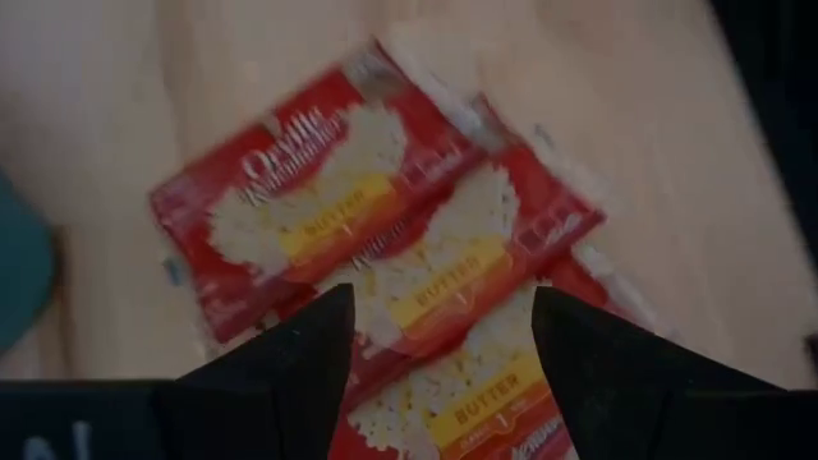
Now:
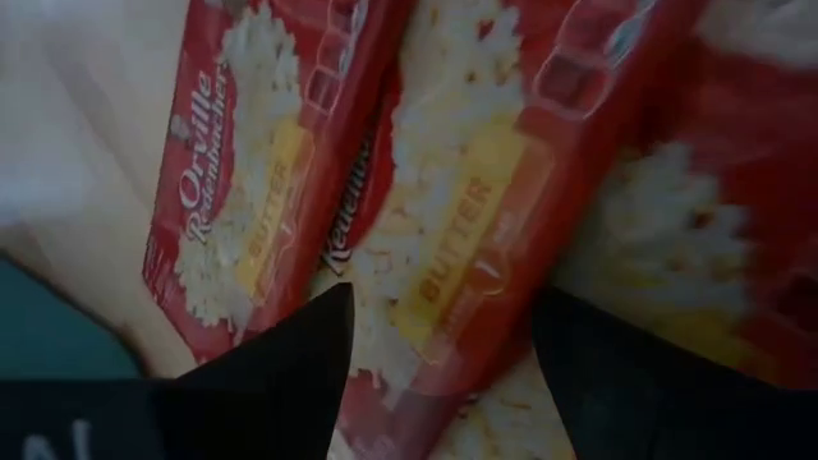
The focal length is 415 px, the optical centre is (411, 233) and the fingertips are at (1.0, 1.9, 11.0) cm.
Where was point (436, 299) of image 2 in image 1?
[425, 304]
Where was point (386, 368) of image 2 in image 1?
[376, 332]
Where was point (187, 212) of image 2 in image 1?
[245, 178]
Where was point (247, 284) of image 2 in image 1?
[290, 248]
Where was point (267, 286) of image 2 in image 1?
[314, 255]
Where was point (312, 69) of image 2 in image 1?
[412, 164]
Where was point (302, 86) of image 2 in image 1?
[402, 167]
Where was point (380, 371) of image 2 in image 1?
[369, 334]
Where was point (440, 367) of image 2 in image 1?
[414, 341]
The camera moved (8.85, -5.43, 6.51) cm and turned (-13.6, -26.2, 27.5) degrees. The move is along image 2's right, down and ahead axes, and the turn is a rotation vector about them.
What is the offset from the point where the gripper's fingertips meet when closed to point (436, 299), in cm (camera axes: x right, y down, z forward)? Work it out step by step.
In image 1: (425, 304)
Lens distortion: small
With the camera's turn undone = (425, 304) rotated by (13.6, 26.2, -27.5) degrees = (637, 143)
Parallax in x = 637 - 436 = 201 px
Pixels from centre = 637 - 411 = 226 px
Depth = (focal length × move right - pixels from centre × move ahead) / parallax = (415 × 8.85 - 226 × 6.51) / 201 = (3672.75 - 1471.26) / 201 = 2201.49 / 201 = 11.0 cm
Right of the camera = (x - centre x) × depth / focal length = (436 - 411) × 11.0 / 415 = 0.7 cm
Down from the camera = (y - centre y) × depth / focal length = (299 - 233) × 11.0 / 415 = 1.7 cm
From the fingertips = (right, down, depth) - fingertips = (0.7, 1.7, 11.0) - (1.0, 1.9, 11.0) = (-0.3, -0.2, 0.0) cm
Between the fingers? yes
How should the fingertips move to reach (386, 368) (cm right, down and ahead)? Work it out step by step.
In image 1: (376, 332)
Lens distortion: small
With the camera's turn undone = (376, 332) rotated by (13.6, 26.2, -27.5) degrees = (595, 195)
Parallax in x = 595 - 386 = 209 px
Pixels from centre = 595 - 411 = 184 px
Depth = (focal length × move right - pixels from centre × move ahead) / parallax = (415 × 8.85 - 184 × 6.51) / 209 = (3672.75 - 1197.84) / 209 = 2474.91 / 209 = 11.8 cm
Right of the camera = (x - centre x) × depth / focal length = (386 - 411) × 11.8 / 415 = -0.7 cm
Down from the camera = (y - centre y) × depth / focal length = (368 - 233) × 11.8 / 415 = 3.8 cm
From the fingertips = (right, down, depth) - fingertips = (-0.7, 3.8, 11.8) - (1.0, 1.9, 11.0) = (-1.7, 1.9, 0.8) cm
Between the fingers? no
